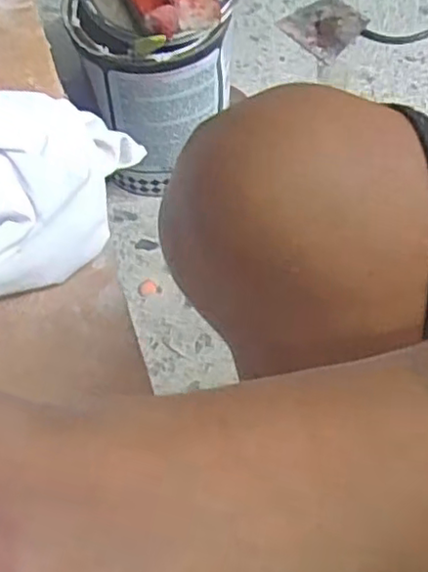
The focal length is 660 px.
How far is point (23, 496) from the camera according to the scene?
17.0cm

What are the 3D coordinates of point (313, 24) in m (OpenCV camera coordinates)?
(0.133, -0.350, 0.869)

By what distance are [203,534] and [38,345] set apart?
238 mm

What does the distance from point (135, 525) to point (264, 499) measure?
34 mm

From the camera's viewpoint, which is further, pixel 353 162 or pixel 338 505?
pixel 353 162

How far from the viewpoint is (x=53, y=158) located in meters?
0.41

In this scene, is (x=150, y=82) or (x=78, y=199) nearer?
(x=78, y=199)

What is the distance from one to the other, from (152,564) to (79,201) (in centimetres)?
27.9

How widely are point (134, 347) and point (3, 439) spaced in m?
0.21

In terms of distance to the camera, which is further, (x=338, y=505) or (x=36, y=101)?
(x=36, y=101)

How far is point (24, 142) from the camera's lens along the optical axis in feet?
1.35

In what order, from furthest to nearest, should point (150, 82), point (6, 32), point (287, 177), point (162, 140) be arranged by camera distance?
point (162, 140) → point (150, 82) → point (6, 32) → point (287, 177)

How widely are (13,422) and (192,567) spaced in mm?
59

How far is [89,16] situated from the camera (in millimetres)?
608

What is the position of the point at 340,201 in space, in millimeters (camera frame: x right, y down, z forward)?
(43, -29, 226)

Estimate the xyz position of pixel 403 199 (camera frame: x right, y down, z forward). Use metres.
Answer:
(0.067, -0.030, 0.232)

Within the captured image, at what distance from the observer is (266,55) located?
0.85 metres

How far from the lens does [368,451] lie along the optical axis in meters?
0.18

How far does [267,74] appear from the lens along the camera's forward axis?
2.775ft

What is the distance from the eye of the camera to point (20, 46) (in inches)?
19.52

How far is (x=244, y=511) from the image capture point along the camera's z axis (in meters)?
0.18

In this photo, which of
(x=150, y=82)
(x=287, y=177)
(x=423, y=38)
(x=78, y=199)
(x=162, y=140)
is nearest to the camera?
(x=287, y=177)

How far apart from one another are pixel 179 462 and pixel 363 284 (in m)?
0.09
